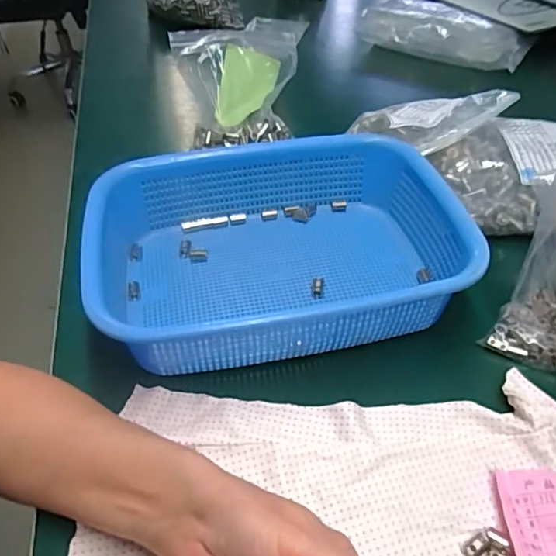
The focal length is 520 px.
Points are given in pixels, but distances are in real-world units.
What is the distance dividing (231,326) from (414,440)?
0.144m

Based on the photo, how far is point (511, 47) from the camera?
0.755m

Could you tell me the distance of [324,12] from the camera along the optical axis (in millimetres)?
983

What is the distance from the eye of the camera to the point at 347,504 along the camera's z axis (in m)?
0.317

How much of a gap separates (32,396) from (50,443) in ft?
0.125

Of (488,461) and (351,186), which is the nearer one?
(488,461)

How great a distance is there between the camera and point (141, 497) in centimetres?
26.8

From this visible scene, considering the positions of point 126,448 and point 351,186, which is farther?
point 351,186

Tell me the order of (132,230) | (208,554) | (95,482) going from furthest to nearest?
(132,230)
(95,482)
(208,554)

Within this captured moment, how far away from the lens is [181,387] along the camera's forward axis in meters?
0.374

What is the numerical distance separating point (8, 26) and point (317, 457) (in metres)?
2.460

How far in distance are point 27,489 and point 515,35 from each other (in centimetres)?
82.6

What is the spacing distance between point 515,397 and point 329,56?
2.224ft

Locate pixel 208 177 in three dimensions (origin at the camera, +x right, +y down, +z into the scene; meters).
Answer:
(-0.064, -0.093, 0.478)

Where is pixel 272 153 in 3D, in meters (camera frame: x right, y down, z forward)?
(-0.005, -0.115, 0.480)

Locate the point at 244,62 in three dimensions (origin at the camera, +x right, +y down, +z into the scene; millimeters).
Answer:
(-38, -246, 593)

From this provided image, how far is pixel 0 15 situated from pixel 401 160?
7.450ft

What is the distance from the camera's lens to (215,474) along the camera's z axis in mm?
262

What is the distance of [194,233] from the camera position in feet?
1.613

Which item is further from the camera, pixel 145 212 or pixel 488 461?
pixel 145 212

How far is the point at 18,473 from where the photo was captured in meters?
0.290

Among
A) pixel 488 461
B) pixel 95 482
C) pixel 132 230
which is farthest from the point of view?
pixel 132 230

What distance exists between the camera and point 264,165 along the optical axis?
0.486m
